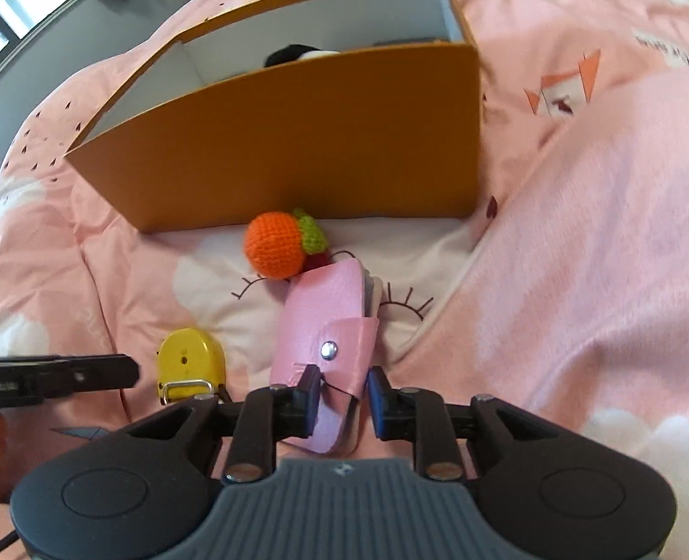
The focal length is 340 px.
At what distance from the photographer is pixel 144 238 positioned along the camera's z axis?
0.284 meters

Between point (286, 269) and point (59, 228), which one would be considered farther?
point (59, 228)

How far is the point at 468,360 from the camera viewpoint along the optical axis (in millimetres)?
165

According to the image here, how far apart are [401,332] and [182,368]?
15.3cm

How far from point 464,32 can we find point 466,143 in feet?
0.194

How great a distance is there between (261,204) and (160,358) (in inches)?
5.40

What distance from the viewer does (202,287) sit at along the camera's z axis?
0.780ft

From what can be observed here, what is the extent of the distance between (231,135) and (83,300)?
21.8 cm

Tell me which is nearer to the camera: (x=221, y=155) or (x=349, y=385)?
(x=349, y=385)

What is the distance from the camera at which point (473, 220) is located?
0.197 m

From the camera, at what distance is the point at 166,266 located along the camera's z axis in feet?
0.846

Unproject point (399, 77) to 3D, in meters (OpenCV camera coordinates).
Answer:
(0.024, -0.090, 0.131)

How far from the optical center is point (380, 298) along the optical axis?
0.632 feet

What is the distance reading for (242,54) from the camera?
31.5 centimetres

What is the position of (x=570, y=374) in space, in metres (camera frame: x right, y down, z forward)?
(0.083, 0.034, 0.102)

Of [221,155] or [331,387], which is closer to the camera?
[331,387]

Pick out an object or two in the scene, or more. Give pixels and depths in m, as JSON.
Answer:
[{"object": "box", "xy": [305, 150], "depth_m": 0.179}]

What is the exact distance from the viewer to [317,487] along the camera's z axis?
49 mm
